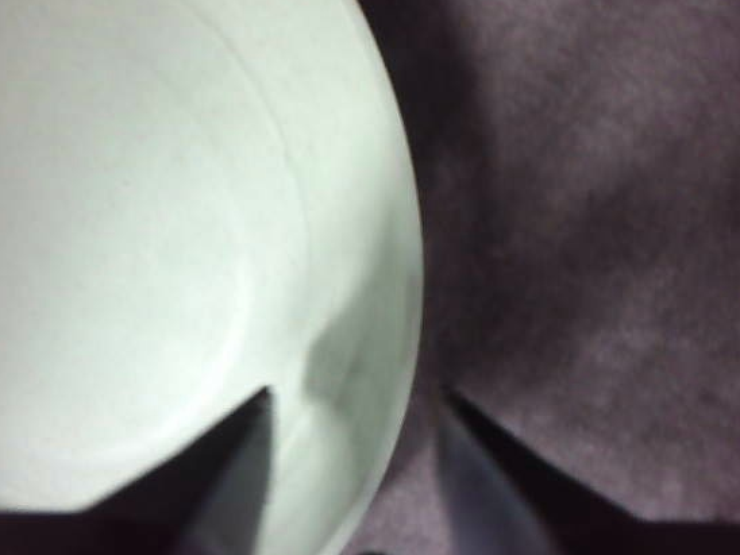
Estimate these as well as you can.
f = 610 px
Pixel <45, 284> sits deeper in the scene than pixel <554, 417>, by 0.023 meters.
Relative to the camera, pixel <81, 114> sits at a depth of 0.147 meters.
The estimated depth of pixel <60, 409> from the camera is 0.163 meters.
